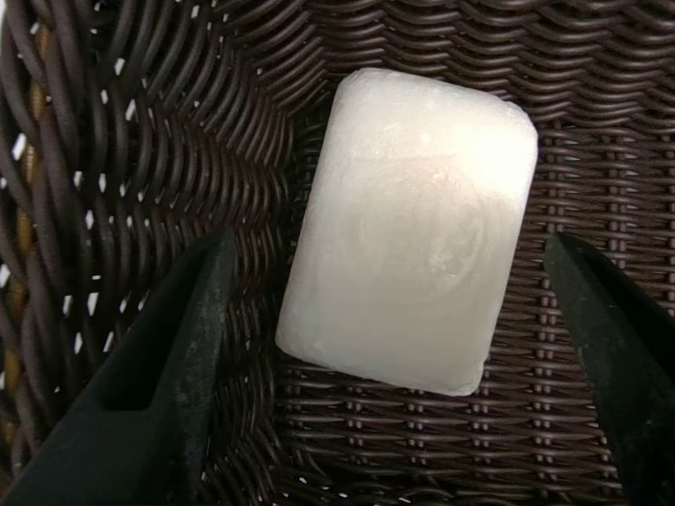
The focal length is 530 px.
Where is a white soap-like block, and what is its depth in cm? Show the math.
Location: (411, 230)
Opposite edges: (373, 379), (447, 83)
Size in the image = sqrt((447 - 373)^2 + (379 - 83)^2) = 305 px
Actual size: about 8.7 cm
Distance = focal length * actual size / size in the image = 530 * 8.7 / 305 = 15.1 cm
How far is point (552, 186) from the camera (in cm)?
18.3
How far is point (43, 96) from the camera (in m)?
0.095
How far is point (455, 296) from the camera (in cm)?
14.8
